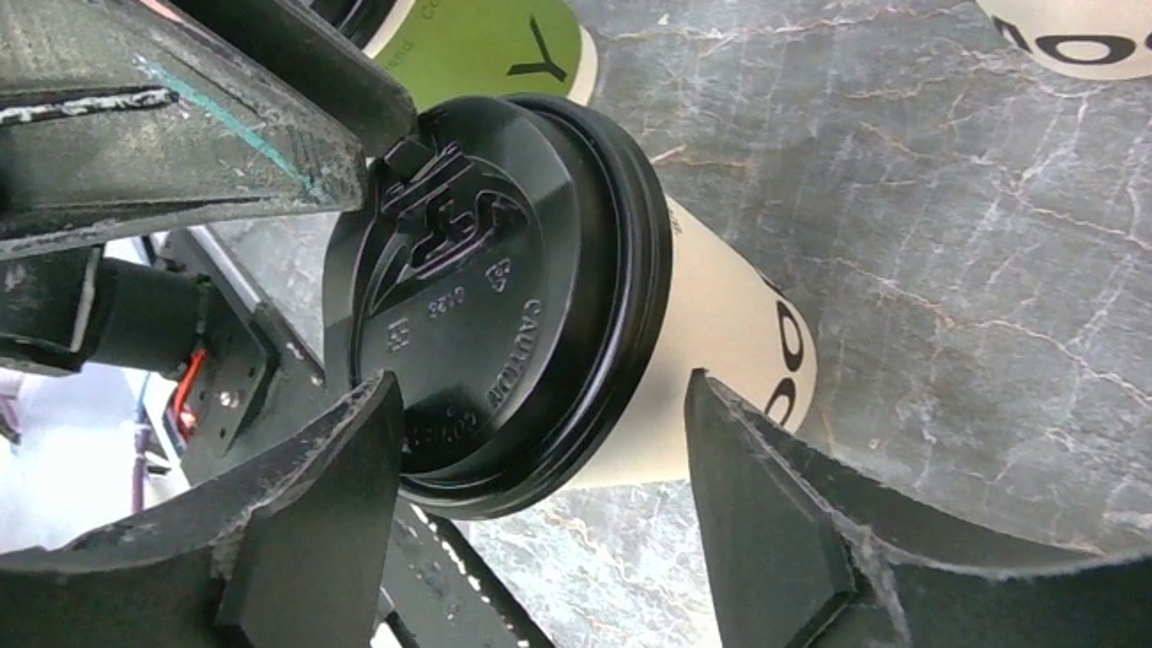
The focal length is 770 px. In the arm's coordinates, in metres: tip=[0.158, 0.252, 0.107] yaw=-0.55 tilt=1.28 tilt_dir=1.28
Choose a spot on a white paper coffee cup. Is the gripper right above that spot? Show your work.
White paper coffee cup: at (710, 340)
Going straight down, the gripper lands at: (545, 393)
Offset right in the picture ≈ 0.023 m
Offset up in the picture ≈ 0.012 m
Picture right, in the arm's axes = (cos(yaw), sin(yaw)) = (cos(-0.55), sin(-0.55)) = (0.853, -0.523)
Picture up, in the arm's axes = (-sin(yaw), cos(yaw)) = (0.523, 0.853)
Move = offset right * picture right + offset up * picture up = 0.023 * (0.853, -0.523) + 0.012 * (0.523, 0.853) = (0.026, -0.002) m
Goal = tip + move = (0.158, 0.252) + (0.026, -0.002) = (0.184, 0.250) m
Length of the move = sqrt(0.026^2 + (-0.002)^2) = 0.026 m
Lined up (within 0.02 m)? 0.026 >= 0.02, so no
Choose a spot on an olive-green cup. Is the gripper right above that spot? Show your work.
Olive-green cup: at (489, 22)
Going straight down, the gripper lands at: (545, 393)
Offset right in the picture ≈ -0.061 m
Offset up in the picture ≈ 0.140 m
Picture right, in the arm's axes = (cos(yaw), sin(yaw)) = (cos(-0.55), sin(-0.55)) = (0.853, -0.523)
Picture up, in the arm's axes = (-sin(yaw), cos(yaw)) = (0.523, 0.853)
Move = offset right * picture right + offset up * picture up = -0.061 * (0.853, -0.523) + 0.140 * (0.523, 0.853) = (0.021, 0.151) m
Goal = tip + move = (0.158, 0.252) + (0.021, 0.151) = (0.179, 0.403) m
Length of the move = sqrt(0.021^2 + 0.151^2) = 0.152 m
Lined up (within 0.02 m)? 0.152 >= 0.02, so no
